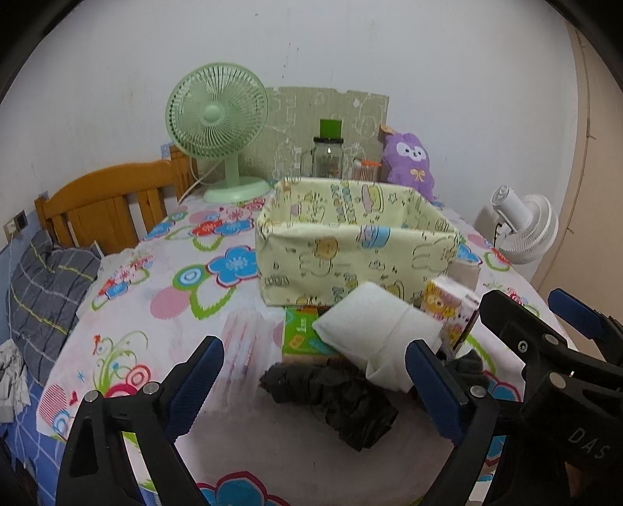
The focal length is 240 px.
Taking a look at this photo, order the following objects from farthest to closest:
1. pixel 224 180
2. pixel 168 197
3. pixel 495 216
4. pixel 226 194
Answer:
pixel 495 216 → pixel 168 197 → pixel 224 180 → pixel 226 194

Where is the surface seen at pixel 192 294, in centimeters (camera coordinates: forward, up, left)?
(26.4, -2.7, 14.8)

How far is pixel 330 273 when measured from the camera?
221 mm

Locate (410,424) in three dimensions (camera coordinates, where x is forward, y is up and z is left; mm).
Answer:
(149, -120, -76)

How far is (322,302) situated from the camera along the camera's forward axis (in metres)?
0.244

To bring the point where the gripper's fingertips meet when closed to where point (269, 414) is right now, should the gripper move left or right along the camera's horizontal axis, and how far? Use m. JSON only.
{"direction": "left", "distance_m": 0.034}

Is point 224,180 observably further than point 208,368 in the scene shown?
Yes

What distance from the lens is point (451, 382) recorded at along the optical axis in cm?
7.2

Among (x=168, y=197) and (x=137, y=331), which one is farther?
(x=168, y=197)

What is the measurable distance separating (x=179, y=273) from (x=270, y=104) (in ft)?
1.719

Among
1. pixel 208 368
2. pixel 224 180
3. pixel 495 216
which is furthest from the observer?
pixel 495 216

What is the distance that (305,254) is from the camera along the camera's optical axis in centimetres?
20.8

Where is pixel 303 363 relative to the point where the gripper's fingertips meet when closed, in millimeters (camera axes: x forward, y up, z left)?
(32, -31, 7)

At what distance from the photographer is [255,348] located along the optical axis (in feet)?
0.636

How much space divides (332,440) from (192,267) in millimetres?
277

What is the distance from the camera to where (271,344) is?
0.214 metres

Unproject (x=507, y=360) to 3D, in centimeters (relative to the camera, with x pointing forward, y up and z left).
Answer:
(18.6, -9.8, -21.3)

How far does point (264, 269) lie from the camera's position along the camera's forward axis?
21.8 cm

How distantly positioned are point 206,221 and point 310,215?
22.7 cm

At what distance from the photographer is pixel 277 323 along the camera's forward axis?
0.235 m

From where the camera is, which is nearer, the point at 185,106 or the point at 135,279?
the point at 135,279

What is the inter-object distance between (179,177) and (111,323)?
522mm

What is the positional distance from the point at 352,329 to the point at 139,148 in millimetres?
809

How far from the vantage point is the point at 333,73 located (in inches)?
19.14

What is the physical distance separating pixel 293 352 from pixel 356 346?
5.0 centimetres

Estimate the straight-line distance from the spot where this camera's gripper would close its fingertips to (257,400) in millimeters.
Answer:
88

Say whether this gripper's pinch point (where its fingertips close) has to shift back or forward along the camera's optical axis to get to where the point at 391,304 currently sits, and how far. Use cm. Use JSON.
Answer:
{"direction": "forward", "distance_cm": 6.0}
